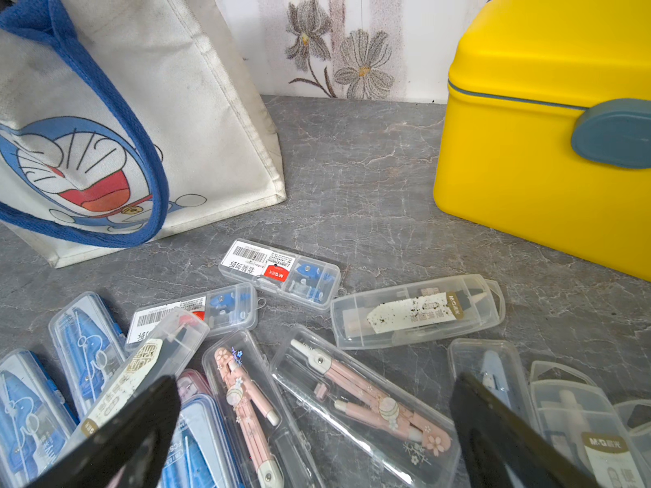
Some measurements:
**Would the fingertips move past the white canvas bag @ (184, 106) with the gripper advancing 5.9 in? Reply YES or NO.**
NO

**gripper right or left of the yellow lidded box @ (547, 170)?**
left

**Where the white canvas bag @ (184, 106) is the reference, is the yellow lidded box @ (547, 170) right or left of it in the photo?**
right

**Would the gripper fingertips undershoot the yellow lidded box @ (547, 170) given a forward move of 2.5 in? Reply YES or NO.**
YES

